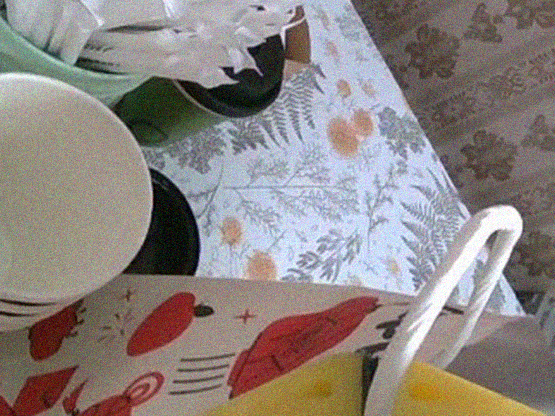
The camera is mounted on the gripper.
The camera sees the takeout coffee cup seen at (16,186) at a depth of 33 cm.
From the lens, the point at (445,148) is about 81 cm away.
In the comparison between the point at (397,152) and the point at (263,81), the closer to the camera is the point at (263,81).
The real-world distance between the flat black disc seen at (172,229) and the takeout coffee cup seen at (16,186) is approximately 13 cm.
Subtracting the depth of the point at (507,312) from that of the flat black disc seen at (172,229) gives -30 cm.
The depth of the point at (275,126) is 58 cm.
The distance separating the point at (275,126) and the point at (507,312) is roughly 36 cm.
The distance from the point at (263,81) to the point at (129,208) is 15 cm.
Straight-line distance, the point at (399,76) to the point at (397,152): 15 cm.
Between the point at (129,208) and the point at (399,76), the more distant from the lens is the point at (399,76).
